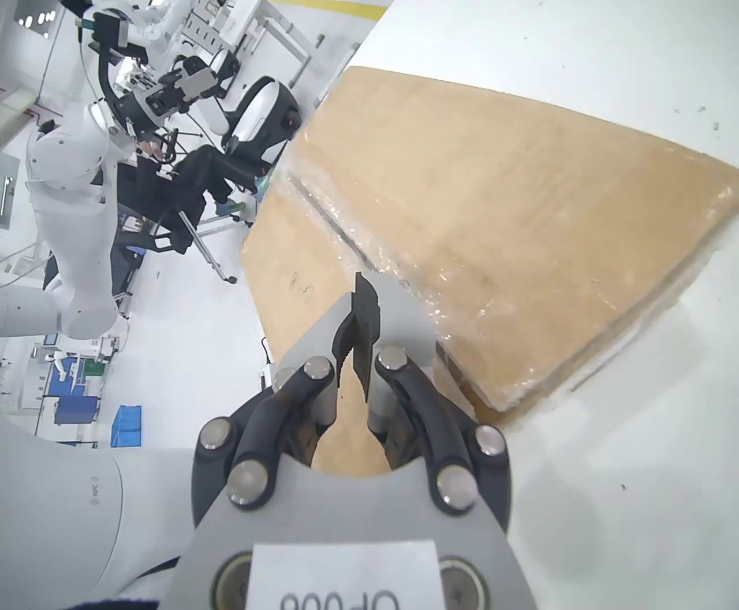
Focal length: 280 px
<question>I wonder if point (112, 25) is further away from the camera than point (116, 397).</question>
<answer>no</answer>
<question>Which is at less depth: point (130, 444) or point (117, 515)? Use a full sentence.</question>
<answer>Of point (117, 515) and point (130, 444), the one nearer the lens is point (117, 515).</answer>
<question>What's the straight distance from point (321, 390) over to point (140, 317) in m? Use a full sentence.</question>
<answer>The segment joining point (321, 390) and point (140, 317) has a length of 4.47 m.</answer>
<question>Estimate the camera's range to point (140, 317). Measure in m. Use a full sentence.</question>
<answer>Point (140, 317) appears at a camera distance of 3.54 m.</answer>
